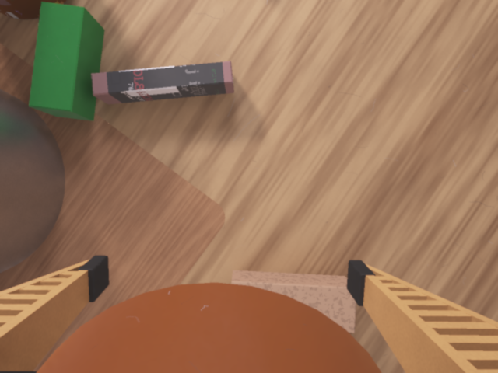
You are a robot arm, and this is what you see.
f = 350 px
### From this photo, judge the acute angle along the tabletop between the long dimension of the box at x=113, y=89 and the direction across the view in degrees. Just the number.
5

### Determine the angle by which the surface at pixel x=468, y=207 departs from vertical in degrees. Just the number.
90

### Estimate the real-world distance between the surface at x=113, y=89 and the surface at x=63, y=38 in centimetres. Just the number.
4.1

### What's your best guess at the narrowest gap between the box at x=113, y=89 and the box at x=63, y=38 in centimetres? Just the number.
0.6

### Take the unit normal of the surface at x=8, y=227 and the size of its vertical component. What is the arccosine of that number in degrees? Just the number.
87

